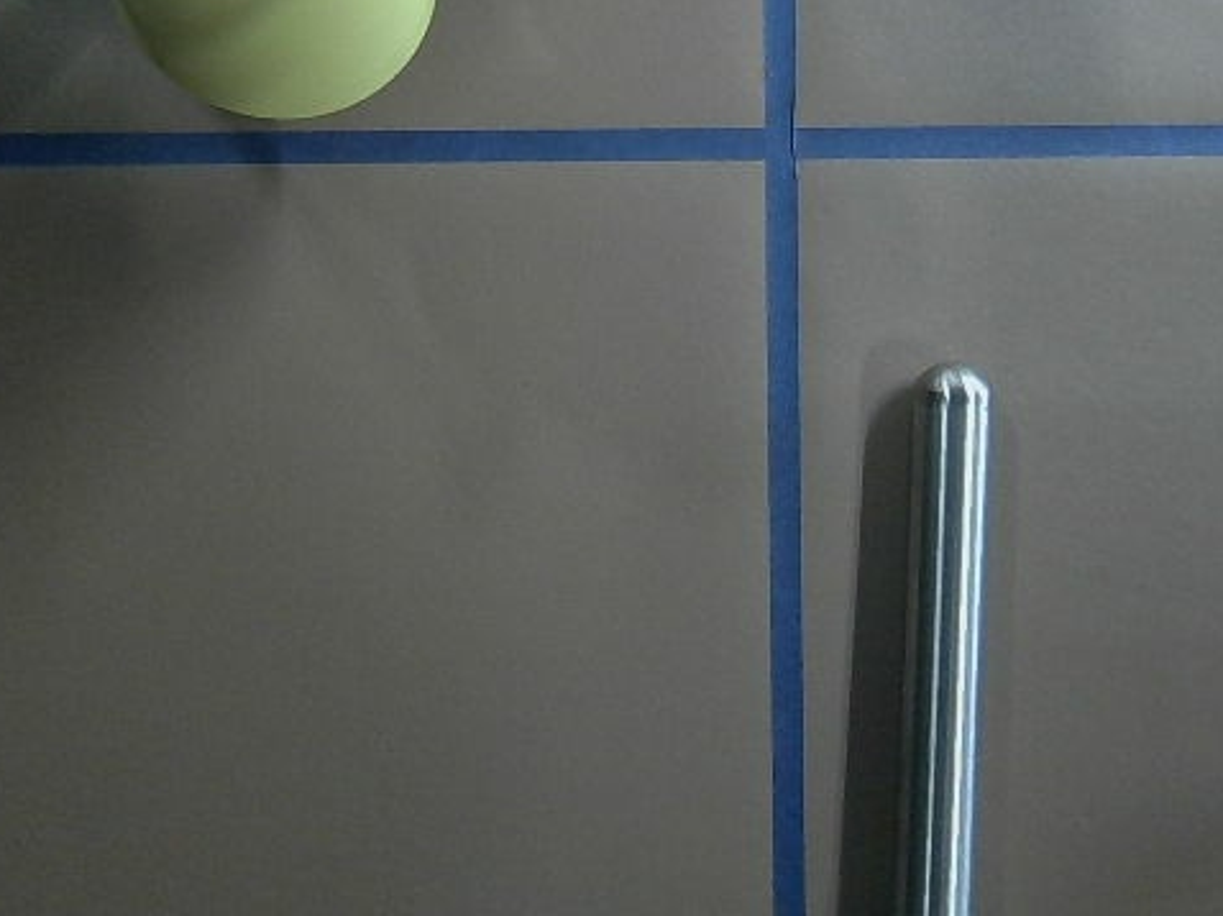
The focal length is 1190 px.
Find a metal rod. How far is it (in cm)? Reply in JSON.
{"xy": [953, 410], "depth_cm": 35.0}
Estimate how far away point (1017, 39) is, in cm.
36.6
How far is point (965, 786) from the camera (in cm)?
35.3
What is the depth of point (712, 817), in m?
0.365
